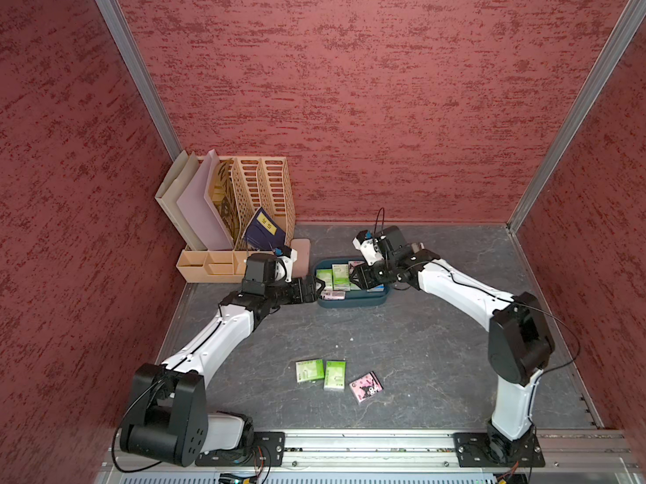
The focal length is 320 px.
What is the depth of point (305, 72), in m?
0.839
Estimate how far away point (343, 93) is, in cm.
88.1
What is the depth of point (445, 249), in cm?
117.0
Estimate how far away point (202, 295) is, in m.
1.036
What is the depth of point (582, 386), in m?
0.907
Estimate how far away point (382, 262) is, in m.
0.787
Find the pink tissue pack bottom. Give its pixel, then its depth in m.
(369, 384), 0.828 m
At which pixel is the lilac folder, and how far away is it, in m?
(193, 202), 0.920 m
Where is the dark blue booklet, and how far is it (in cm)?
(262, 231), 106.8 cm
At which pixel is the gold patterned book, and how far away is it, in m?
(221, 196), 1.018 m
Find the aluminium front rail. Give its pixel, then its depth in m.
(587, 448), 0.775 m
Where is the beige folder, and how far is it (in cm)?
(173, 187), 90.6 cm
